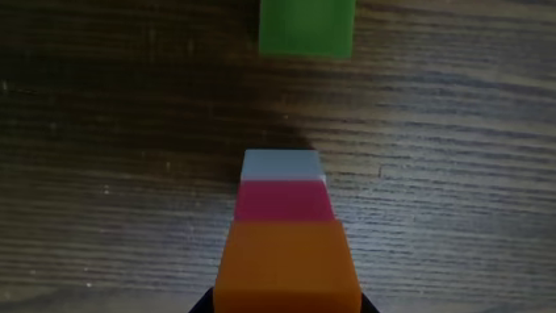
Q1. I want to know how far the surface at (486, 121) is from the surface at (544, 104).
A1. Best guess: 0.8 inches.

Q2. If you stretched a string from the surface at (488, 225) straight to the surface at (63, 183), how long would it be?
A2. About 6.3 inches.

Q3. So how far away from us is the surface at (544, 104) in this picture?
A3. I'd estimate 5.9 inches.

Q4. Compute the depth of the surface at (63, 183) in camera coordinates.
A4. Somewhere near 6.1 inches.

